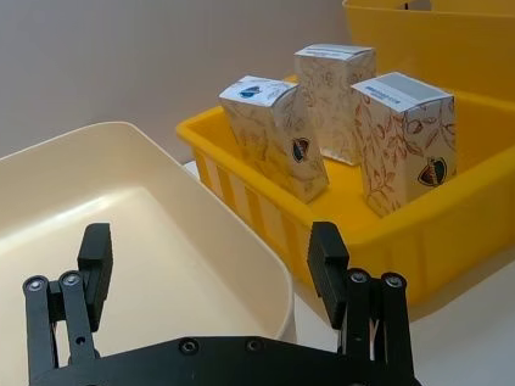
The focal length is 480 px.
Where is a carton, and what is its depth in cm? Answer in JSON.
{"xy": [406, 116], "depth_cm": 28.0}
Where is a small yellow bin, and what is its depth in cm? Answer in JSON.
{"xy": [472, 216], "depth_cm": 26.8}
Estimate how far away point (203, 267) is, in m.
0.35
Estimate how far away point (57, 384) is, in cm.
12.3
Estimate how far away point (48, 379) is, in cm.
12.4
